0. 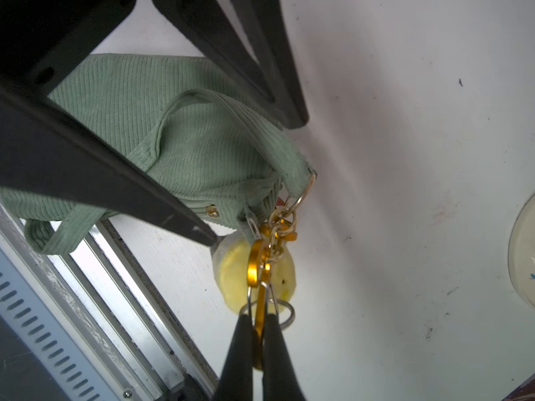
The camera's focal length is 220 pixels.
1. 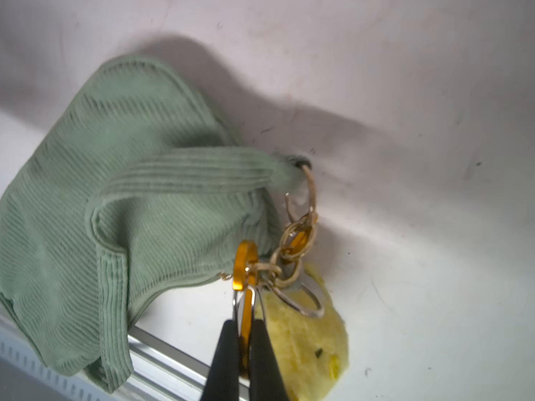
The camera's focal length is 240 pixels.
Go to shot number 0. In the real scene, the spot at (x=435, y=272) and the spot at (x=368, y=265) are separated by 11 centimeters, point to point.
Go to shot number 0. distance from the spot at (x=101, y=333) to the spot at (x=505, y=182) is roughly 57 centimeters
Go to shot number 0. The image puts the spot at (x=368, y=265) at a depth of 31 centimeters.
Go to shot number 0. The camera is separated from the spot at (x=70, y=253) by 23 centimeters.
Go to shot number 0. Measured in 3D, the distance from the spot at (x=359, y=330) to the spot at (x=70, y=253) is 37 centimeters.
